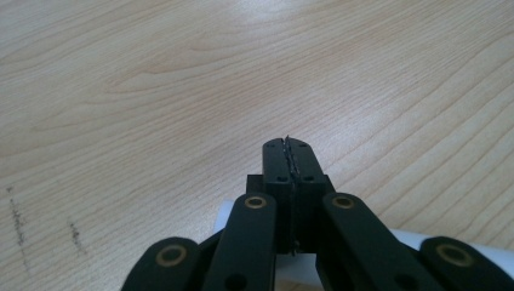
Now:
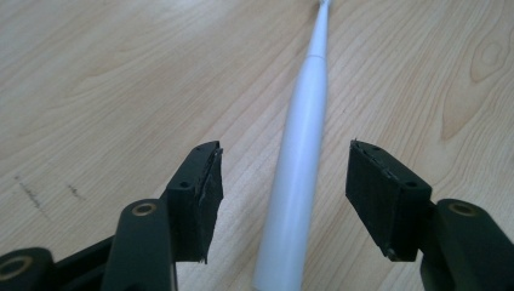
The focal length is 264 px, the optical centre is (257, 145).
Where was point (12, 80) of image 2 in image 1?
[52, 54]
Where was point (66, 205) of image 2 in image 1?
[57, 254]
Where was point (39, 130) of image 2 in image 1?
[60, 129]
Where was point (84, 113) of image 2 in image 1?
[122, 121]
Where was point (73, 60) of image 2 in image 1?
[130, 45]
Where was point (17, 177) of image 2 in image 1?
[10, 189]
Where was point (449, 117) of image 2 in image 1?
out of view
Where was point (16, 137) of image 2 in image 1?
[29, 131]
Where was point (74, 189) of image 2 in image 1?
[76, 232]
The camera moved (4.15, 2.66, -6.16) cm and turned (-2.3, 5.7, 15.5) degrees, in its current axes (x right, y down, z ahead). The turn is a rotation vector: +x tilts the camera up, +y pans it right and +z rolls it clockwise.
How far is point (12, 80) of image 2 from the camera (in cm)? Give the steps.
In image 1: (52, 54)
Lens distortion: small
With the camera's turn undone = (52, 54) rotated by (2.3, -5.7, -15.5) degrees = (-17, 101)
Disparity in x = -17 − 12 = -29 px
Pixels from centre = -17 − 257 = -274 px
Depth = (focal length × move right − pixels from centre × move ahead) / disparity = (264 × 4.15 − (-274) × (-6.16)) / (-29) = (1095.6 − 1687.84) / (-29) = -592.24 / (-29) = 20.4 cm
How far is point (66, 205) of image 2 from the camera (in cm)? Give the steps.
In image 1: (57, 254)
Lens distortion: small
With the camera's turn undone = (57, 254) rotated by (2.3, -5.7, -15.5) degrees = (56, 305)
Disparity in y = 305 − 205 = 100 px
Pixels from centre = 305 − 145 = 160 px
Depth = (focal length × move down − pixels from centre × move ahead) / disparity = (264 × 2.66 − 160 × (-6.16)) / 100 = (702.24 − (-985.6)) / 100 = 1687.84 / 100 = 16.9 cm
